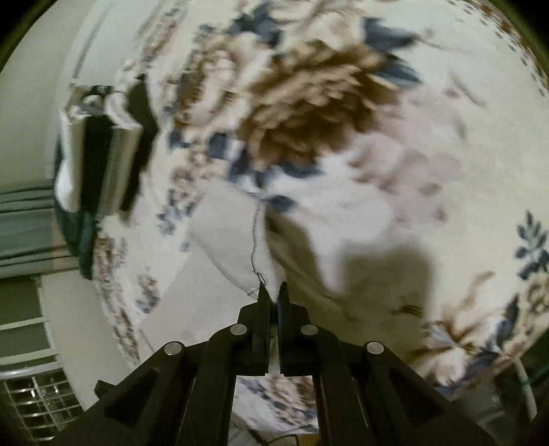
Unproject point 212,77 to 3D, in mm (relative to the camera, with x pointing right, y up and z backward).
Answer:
(-82, 214, -223)

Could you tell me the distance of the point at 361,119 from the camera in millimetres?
133

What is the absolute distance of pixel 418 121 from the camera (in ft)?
0.363

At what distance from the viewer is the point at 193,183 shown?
0.842 ft

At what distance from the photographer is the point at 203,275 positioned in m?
0.257

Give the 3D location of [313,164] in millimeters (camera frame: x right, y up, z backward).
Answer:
(32, 55, -161)

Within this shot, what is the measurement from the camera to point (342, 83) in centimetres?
13.6

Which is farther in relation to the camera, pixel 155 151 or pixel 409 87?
pixel 155 151

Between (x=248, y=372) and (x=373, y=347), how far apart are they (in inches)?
1.83

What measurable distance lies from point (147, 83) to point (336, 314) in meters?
0.608

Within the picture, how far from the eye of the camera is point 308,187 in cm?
16.8

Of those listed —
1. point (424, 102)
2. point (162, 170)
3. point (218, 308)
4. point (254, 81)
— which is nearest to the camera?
point (424, 102)

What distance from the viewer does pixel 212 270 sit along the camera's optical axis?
0.806 feet

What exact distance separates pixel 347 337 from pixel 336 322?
0.022 metres

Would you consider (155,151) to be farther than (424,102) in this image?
Yes

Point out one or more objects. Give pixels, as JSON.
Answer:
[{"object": "dark loose thread", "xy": [253, 240]}]

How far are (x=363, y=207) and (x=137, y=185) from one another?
0.438 m

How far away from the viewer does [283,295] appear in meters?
0.109
